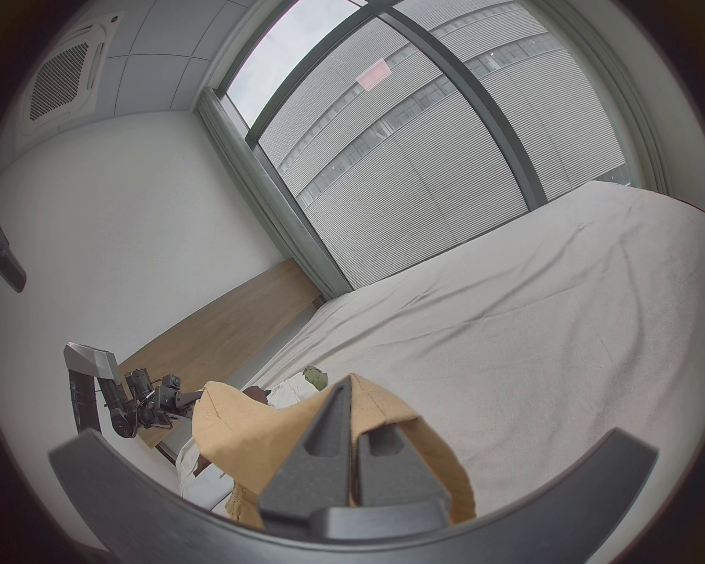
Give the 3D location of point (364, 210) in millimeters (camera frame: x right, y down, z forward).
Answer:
(84, -487, 1253)

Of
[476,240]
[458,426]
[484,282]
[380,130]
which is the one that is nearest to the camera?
[458,426]

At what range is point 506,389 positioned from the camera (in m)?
0.220

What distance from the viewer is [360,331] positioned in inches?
28.63

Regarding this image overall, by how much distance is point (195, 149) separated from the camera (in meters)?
1.173

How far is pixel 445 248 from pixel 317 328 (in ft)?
3.006

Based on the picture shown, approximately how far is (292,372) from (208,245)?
102.8cm

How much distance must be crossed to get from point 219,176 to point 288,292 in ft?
3.958

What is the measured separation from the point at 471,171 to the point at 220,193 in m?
1.799

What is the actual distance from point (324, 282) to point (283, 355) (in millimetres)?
665

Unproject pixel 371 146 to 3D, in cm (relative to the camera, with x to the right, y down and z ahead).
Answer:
(12.5, -85.9, 104.9)

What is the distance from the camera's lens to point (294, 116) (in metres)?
1.140

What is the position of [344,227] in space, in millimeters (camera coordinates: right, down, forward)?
(-58, -400, 1369)

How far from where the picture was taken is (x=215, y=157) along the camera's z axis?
4.337 ft

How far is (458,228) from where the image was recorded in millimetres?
1030

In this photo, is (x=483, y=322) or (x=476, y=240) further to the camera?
(x=476, y=240)

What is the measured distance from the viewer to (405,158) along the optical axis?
3.280 feet

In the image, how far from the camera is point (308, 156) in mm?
1253

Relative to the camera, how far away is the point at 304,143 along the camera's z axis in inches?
47.94

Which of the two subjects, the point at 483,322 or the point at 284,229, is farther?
the point at 284,229

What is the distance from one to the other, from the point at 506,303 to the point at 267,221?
1.584 m

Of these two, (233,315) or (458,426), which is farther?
(233,315)

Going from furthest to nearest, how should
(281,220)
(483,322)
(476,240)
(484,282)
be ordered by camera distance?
(281,220), (476,240), (484,282), (483,322)
